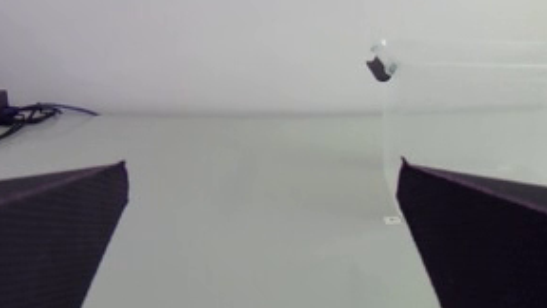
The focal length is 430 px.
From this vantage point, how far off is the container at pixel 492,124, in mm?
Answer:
About 403 millimetres.
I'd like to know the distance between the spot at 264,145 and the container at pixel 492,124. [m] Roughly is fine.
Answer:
About 0.37 metres.
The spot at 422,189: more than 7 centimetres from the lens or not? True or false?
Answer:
True.
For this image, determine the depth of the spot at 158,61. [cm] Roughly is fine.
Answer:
About 78 centimetres.
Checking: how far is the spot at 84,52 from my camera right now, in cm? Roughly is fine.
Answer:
About 77 centimetres.
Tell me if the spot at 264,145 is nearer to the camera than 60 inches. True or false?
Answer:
True.
